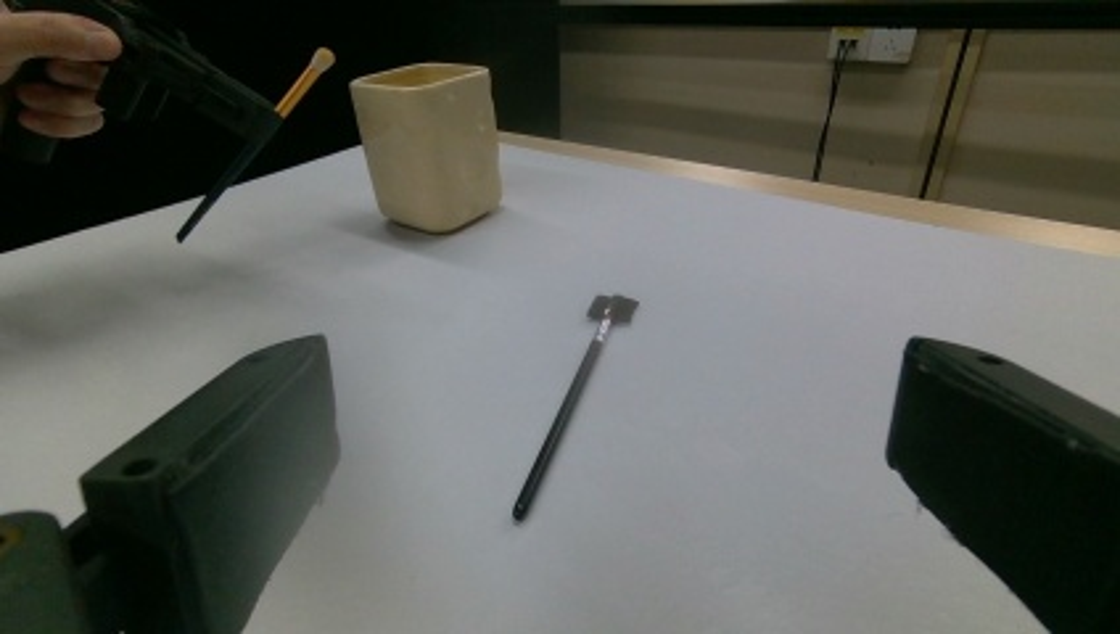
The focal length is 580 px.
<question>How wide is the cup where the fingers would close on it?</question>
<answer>3.8 inches</answer>
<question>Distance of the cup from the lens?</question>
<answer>15.1 inches</answer>
